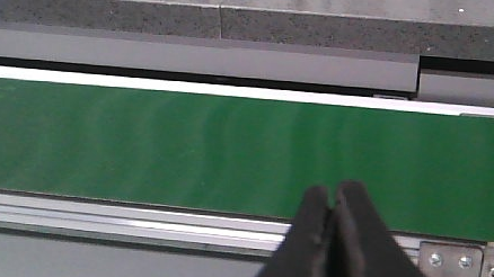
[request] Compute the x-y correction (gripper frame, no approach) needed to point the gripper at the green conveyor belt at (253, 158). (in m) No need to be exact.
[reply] 0.06m left / 0.11m down
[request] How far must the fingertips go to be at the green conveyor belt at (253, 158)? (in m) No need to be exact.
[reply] About 0.26m
